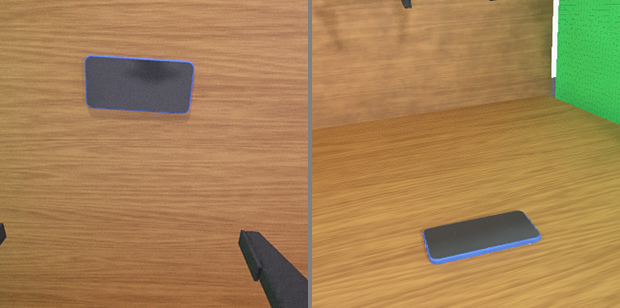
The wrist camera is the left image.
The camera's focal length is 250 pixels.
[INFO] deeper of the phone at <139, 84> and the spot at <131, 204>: The spot at <131, 204>.
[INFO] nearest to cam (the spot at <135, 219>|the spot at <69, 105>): The spot at <69, 105>.
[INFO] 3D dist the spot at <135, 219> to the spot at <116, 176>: 91 mm.
